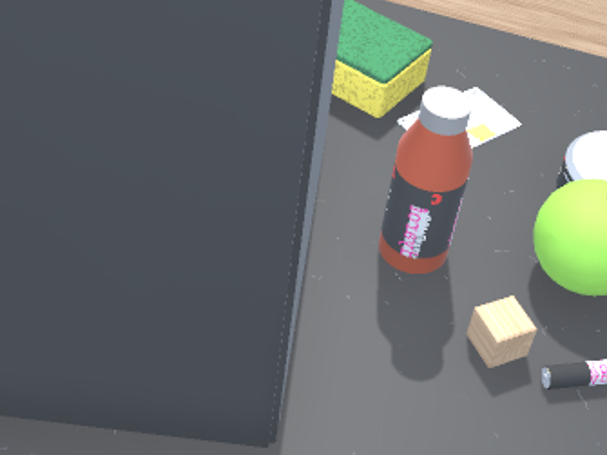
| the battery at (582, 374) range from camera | 60.1 cm |
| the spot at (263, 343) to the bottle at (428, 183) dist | 16.3 cm |
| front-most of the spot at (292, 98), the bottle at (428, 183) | The spot at (292, 98) |
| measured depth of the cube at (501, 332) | 59.9 cm |
